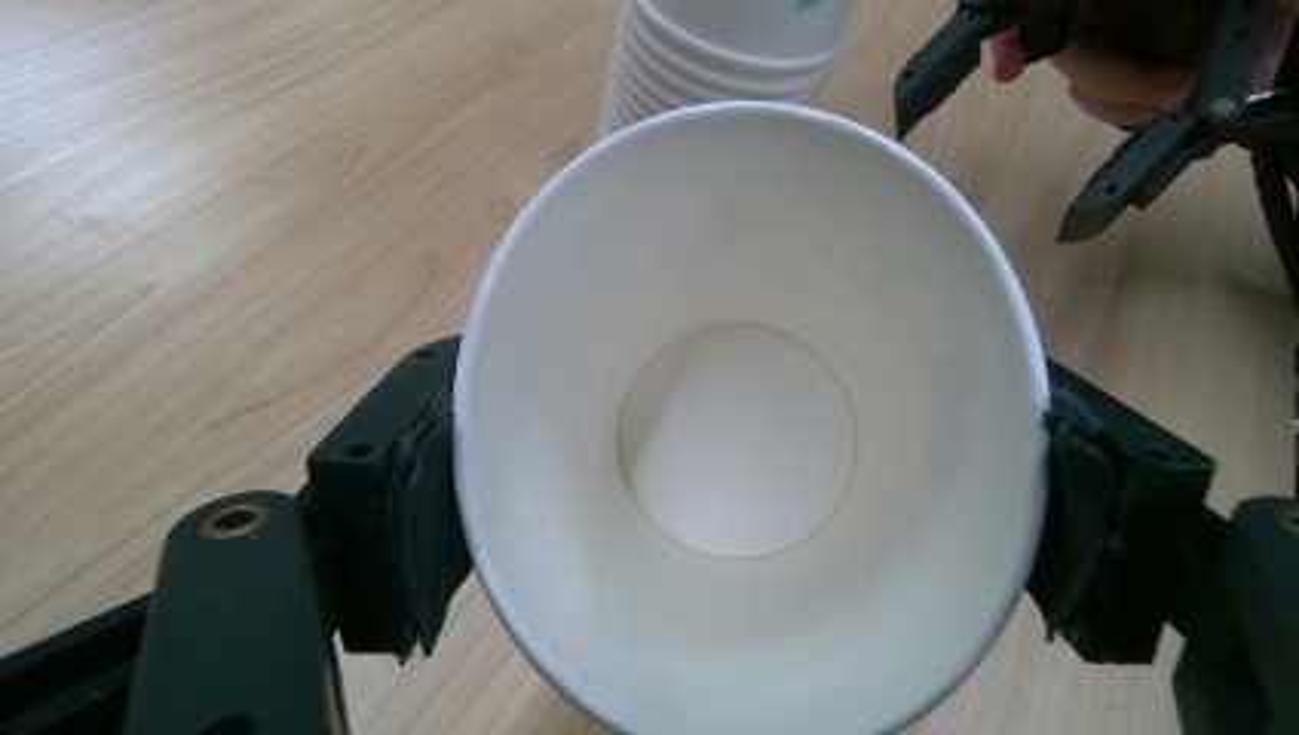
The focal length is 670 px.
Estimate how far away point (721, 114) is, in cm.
8.8
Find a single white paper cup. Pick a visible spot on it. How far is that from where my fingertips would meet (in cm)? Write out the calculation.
Where the fingertips would meet: at (708, 379), depth ~ 11.2 cm
Single white paper cup: at (752, 445), depth ~ 12.8 cm
Ahead = object depth - fingertip depth = 12.8 - 11.2 = 1.6 cm
Right of the fingertips ~ 1.0 cm
Down from the fingertips ~ 1.3 cm
Total distance = sqrt(ahead**2 + right**2 + down**2) = sqrt(1.6**2 + 1.0**2 + 1.3**2) = 2.3 cm
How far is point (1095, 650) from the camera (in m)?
0.074
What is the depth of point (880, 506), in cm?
10.5
